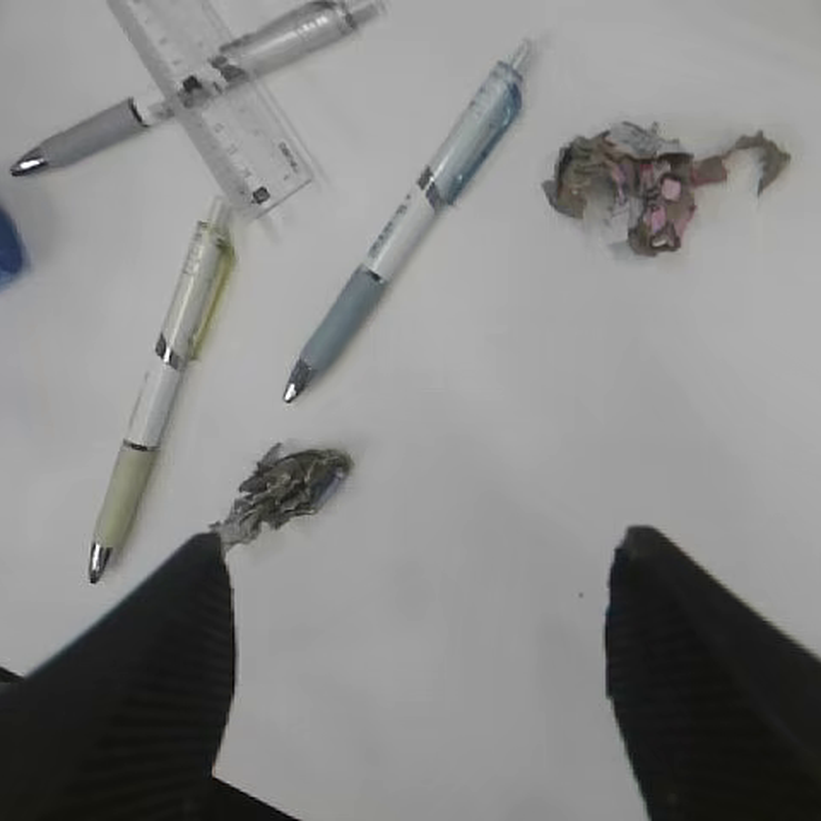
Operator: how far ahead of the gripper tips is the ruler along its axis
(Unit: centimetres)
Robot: about 21.8cm
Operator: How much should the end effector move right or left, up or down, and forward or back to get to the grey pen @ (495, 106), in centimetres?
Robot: 3.1cm to the right; 3.9cm up; 19.7cm forward
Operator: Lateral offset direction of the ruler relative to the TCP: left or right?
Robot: left
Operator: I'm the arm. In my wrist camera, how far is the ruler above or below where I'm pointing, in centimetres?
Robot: 3.1cm up
